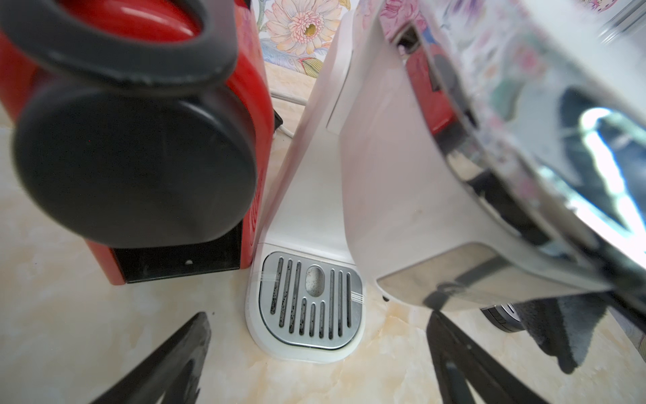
Counting only the direction the gripper points, the drip tray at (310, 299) is ahead of the jaw tips by 0.083 m.
To line the gripper up with the drip tray, it needs to move 0.008 m left.
